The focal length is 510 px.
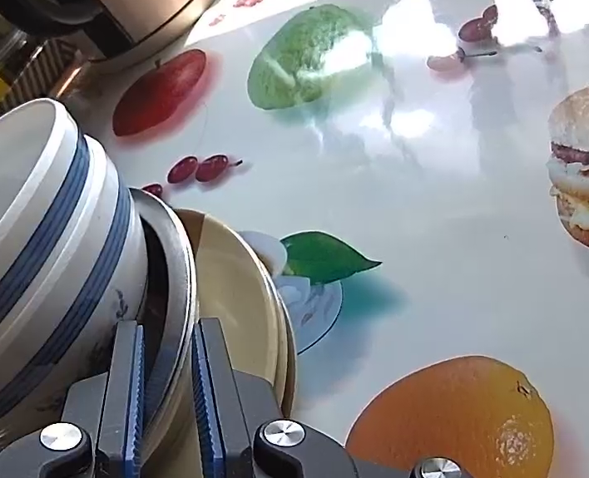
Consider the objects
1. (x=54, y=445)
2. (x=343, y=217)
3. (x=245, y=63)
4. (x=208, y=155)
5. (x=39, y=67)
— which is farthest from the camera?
(x=39, y=67)

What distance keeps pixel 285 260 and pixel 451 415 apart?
3.63 inches

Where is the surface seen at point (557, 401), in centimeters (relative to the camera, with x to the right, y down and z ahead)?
(7.9, 4.6, 12.9)

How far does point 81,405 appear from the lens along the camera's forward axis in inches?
3.38

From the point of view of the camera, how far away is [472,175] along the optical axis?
0.609 feet

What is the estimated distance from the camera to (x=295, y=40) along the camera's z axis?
0.293 meters

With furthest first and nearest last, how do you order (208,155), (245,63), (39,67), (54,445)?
1. (39,67)
2. (245,63)
3. (208,155)
4. (54,445)

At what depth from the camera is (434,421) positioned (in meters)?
0.144

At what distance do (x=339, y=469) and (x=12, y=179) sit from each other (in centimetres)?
13.8

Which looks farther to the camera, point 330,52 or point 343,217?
point 330,52

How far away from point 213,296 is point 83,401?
0.268 feet

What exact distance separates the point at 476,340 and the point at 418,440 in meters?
0.035

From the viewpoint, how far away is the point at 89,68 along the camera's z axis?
0.439 metres

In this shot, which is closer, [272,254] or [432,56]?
[272,254]

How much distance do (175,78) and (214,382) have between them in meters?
0.287

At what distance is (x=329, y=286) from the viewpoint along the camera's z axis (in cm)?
18.9

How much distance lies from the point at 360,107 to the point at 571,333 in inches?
5.58

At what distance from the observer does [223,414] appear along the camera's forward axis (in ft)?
0.285

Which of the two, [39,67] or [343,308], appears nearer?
[343,308]

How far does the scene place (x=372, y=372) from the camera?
0.533 ft

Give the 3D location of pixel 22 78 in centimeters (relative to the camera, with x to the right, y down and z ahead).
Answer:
(-26.8, -16.3, 44.4)

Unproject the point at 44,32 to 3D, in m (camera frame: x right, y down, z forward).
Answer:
(-0.169, -0.145, 0.305)

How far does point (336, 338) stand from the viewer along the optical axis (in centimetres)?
17.6
